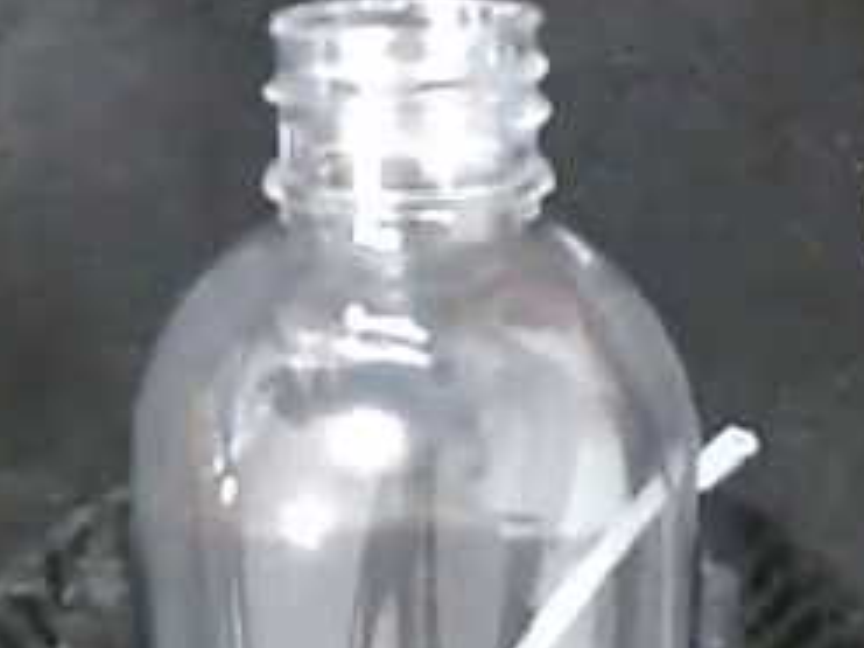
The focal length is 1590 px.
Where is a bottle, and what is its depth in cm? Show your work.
Location: (407, 404)
Edges: (145, 595), (690, 595)
Size in the image = 690 - 145 = 545 px
Actual size ≈ 4.2 cm
Depth = focal length * actual size / size in the image = 1590 * 4.2 / 545 = 12.3 cm
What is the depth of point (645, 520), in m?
0.121
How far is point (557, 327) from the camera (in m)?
0.122
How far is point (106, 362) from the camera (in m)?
0.191
